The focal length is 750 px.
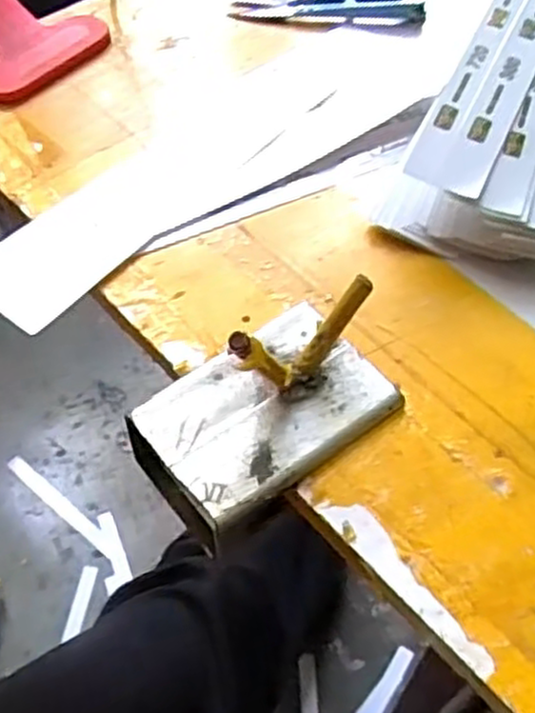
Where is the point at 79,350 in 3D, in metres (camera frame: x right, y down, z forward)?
(-0.284, -0.008, 1.138)

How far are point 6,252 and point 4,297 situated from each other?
0.077 ft

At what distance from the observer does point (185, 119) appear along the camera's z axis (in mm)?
359

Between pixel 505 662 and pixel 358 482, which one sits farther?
pixel 358 482

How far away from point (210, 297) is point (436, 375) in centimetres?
9.2

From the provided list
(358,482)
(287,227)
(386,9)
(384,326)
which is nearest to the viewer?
(358,482)

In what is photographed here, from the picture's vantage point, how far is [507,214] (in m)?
0.287

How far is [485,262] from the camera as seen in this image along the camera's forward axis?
0.988ft

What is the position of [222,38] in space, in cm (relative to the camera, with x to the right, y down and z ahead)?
(-2.3, -16.6, 39.9)

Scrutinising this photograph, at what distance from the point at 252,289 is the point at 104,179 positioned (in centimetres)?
9.3

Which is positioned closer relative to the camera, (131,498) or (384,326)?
(384,326)

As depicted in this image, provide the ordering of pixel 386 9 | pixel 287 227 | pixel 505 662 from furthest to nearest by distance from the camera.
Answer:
pixel 386 9 > pixel 287 227 > pixel 505 662

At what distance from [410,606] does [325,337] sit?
3.64 inches

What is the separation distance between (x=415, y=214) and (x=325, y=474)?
11.9 centimetres

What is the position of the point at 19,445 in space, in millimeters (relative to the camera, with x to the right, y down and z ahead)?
(-354, 127, 1070)

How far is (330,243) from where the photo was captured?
314 millimetres

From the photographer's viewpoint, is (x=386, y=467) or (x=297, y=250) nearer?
(x=386, y=467)

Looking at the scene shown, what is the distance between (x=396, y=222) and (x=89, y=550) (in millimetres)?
800

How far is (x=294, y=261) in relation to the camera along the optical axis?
0.306m

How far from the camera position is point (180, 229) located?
12.45 inches

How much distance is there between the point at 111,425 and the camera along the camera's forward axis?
3.543 feet

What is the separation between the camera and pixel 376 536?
0.239 m

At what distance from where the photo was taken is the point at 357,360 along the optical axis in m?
0.273
